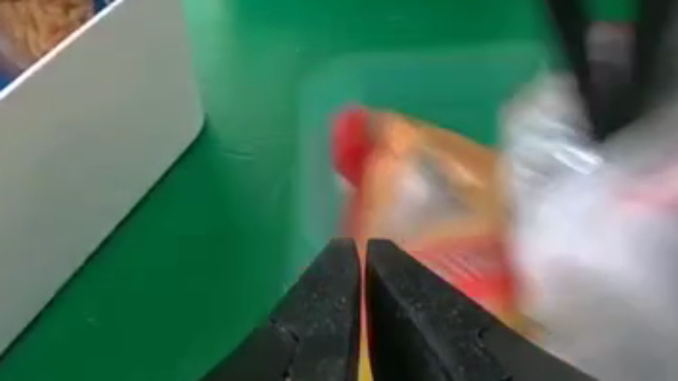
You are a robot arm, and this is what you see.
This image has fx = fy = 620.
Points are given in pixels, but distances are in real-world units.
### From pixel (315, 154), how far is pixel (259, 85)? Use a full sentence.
The Euclidean distance from pixel (315, 154) to pixel (259, 85) measures 5.6 cm.

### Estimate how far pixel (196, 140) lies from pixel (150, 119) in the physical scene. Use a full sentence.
In the real scene, pixel (150, 119) and pixel (196, 140) are separated by 3.7 cm, point to point.

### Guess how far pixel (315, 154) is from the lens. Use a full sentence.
The camera is separated from pixel (315, 154) by 26.0 cm.

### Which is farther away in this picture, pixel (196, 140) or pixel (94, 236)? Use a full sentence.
When pixel (196, 140) and pixel (94, 236) are compared by camera distance, the farther is pixel (196, 140).

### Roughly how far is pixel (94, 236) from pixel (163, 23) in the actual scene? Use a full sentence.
Between pixel (94, 236) and pixel (163, 23), the distance is 8.4 cm.

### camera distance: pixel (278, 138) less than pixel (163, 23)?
No.

